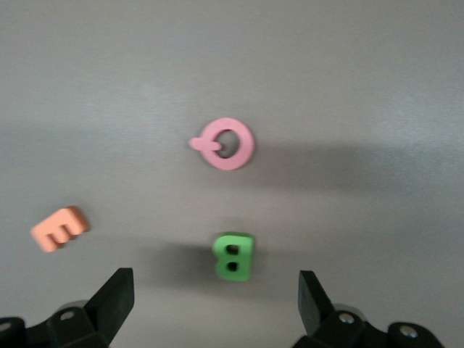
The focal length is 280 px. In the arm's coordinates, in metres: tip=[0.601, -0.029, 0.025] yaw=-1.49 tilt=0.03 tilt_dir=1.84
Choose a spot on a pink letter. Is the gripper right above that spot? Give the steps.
Pink letter: at (226, 143)
Where the gripper would land: (219, 267)
Gap right in the picture ≈ 0.006 m
Gap up in the picture ≈ 0.082 m
Picture right, in the arm's axes = (cos(yaw), sin(yaw)) = (cos(-1.49), sin(-1.49)) = (0.081, -0.997)
Picture up, in the arm's axes = (-sin(yaw), cos(yaw)) = (0.997, 0.081)
Move = gap right × picture right + gap up × picture up = 0.006 × (0.081, -0.997) + 0.082 × (0.997, 0.081) = (0.082, 0.001) m
Target = tip + move = (0.601, -0.029) + (0.082, 0.001) = (0.683, -0.028) m
Distance to move = √(0.082² + 0.001²) = 0.082 m
Lined up (within 0.02 m)? 0.082 ≥ 0.02, so no
